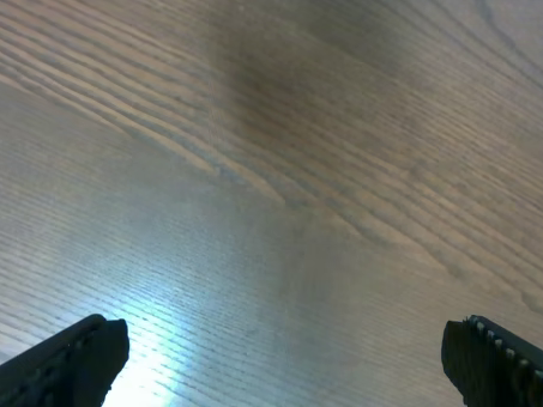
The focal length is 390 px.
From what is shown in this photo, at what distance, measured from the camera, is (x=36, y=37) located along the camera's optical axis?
0.994 feet

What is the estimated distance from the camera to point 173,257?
31.4 cm

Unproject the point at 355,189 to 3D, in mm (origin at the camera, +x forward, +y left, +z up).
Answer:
(333, -72, 12)

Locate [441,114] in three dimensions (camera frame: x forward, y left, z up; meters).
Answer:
(0.343, -0.153, 0.080)

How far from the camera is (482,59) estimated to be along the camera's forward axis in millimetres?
349

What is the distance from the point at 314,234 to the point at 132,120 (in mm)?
173

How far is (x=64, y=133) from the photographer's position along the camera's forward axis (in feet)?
1.000

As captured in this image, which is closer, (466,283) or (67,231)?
(67,231)

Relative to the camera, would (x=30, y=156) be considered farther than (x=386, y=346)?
No

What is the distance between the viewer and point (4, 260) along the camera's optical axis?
300mm

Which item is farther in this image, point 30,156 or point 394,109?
point 394,109

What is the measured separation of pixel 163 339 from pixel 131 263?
65 mm

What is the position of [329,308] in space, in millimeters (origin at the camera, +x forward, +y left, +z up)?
(330, -49, -89)

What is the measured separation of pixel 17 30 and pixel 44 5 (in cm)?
2.8

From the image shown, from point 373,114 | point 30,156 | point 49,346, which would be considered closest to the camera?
point 49,346

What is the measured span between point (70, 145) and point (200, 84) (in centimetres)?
11.2

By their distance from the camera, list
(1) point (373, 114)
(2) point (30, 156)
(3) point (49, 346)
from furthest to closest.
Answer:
1. (1) point (373, 114)
2. (2) point (30, 156)
3. (3) point (49, 346)

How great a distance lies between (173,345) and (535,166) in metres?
0.362

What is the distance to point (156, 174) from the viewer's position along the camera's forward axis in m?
0.313

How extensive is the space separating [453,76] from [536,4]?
4.52 inches

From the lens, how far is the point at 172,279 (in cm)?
31.4

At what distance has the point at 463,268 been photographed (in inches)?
13.58

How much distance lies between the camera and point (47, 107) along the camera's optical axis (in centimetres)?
30.3
